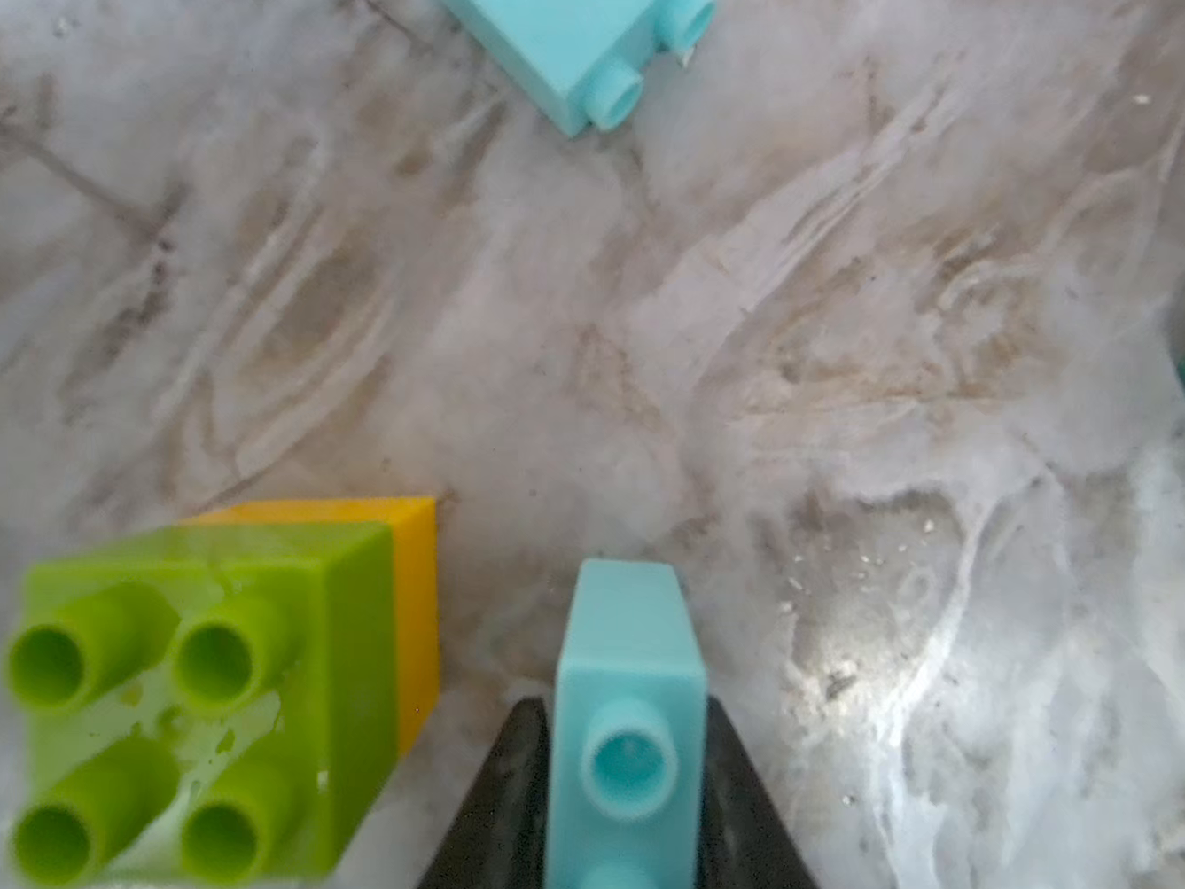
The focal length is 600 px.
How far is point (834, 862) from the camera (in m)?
0.100
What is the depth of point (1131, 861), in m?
0.100
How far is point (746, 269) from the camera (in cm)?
9.9
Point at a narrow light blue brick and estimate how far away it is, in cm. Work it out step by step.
Pixel: (635, 681)
Opposite edges: (556, 729), (704, 738)
Size in pixels = sqrt((704 - 556)**2 + (738 - 729)**2) = 148 px
Physical size ~ 1.5 cm
Depth = focal length * physical size / size in pixels = 600 * 1.5 / 148 = 6.1 cm
